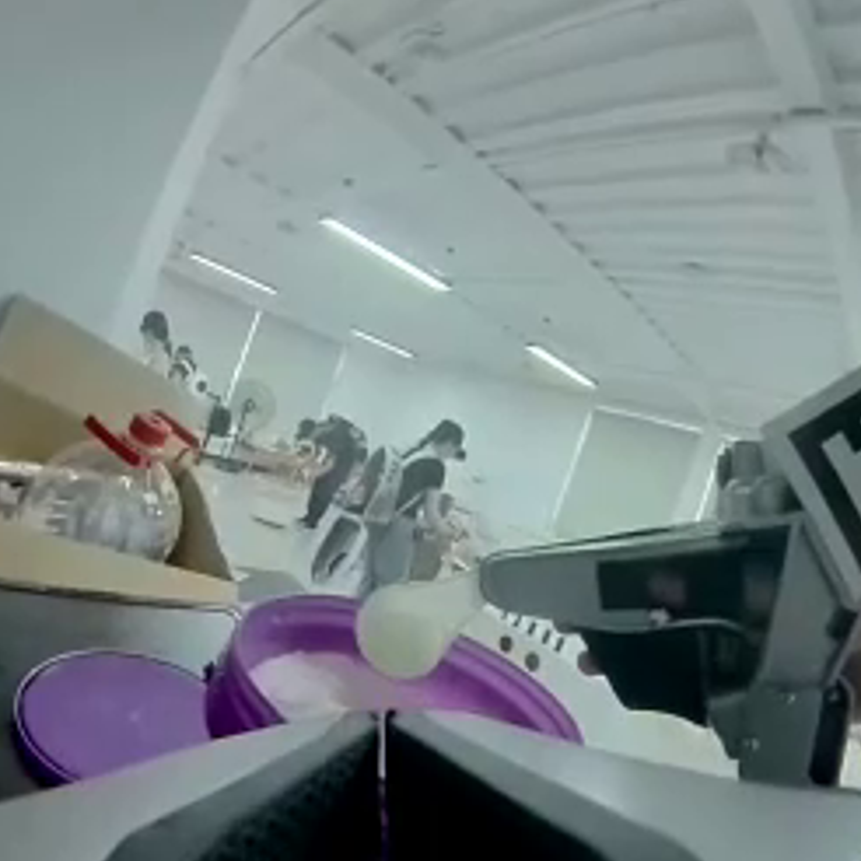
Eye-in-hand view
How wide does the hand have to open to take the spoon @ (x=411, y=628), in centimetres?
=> 5.4 centimetres
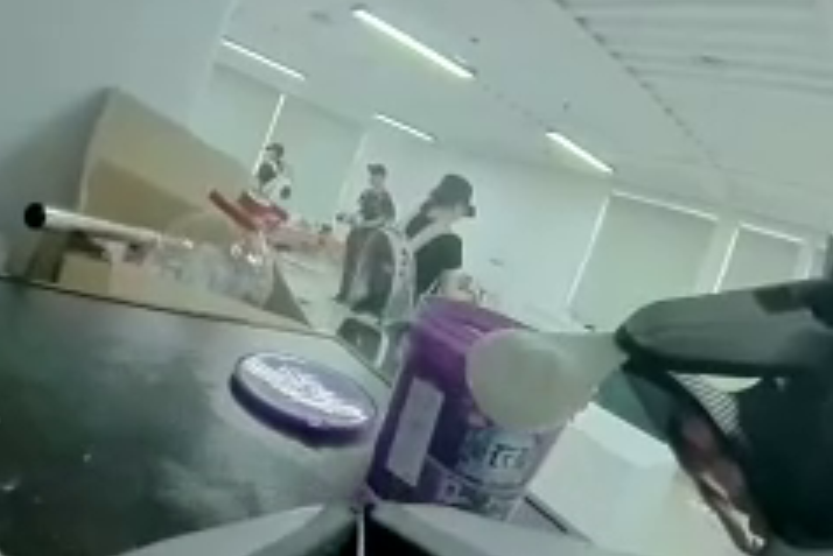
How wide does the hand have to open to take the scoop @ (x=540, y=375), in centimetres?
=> 3.6 centimetres
